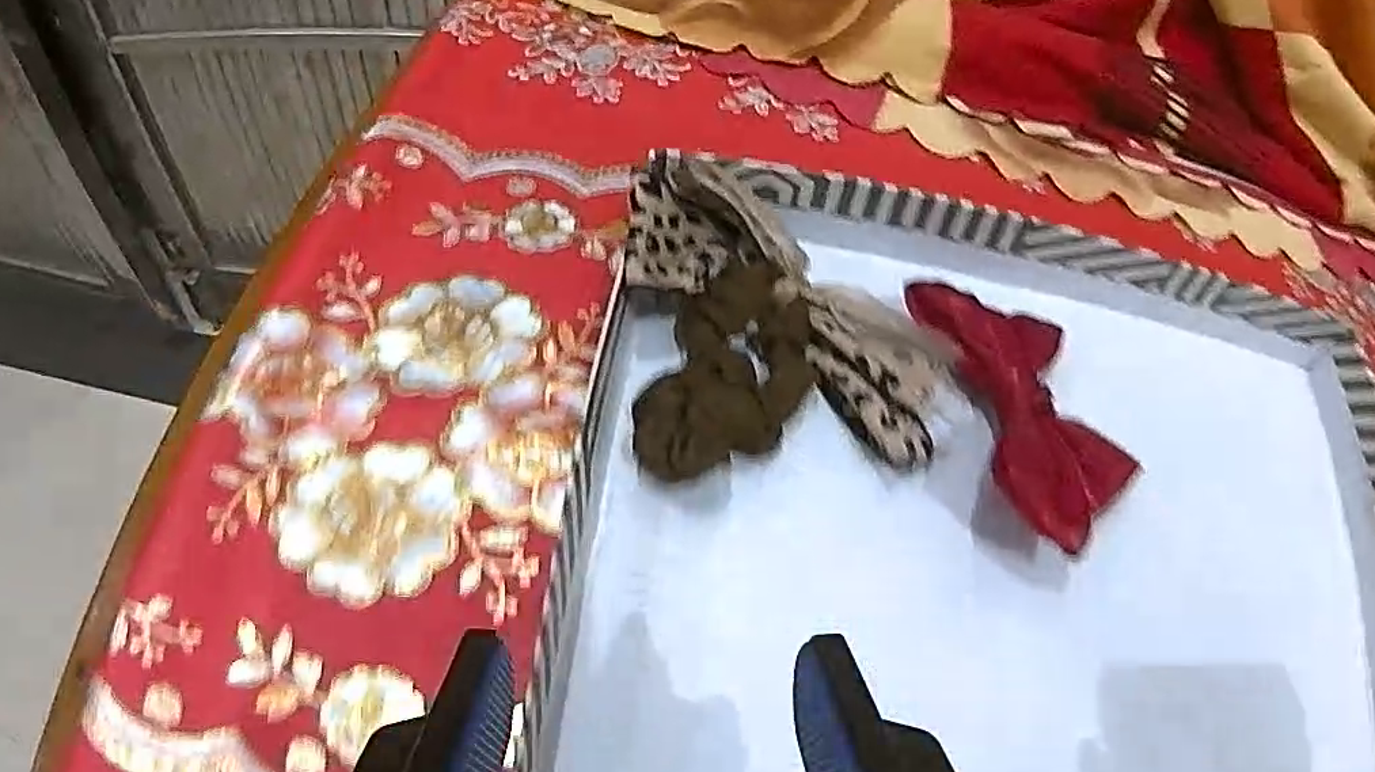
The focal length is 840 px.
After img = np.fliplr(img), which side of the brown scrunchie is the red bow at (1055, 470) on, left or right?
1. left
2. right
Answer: 1.
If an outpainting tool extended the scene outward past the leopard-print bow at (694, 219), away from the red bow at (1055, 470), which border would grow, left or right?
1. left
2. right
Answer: 1.
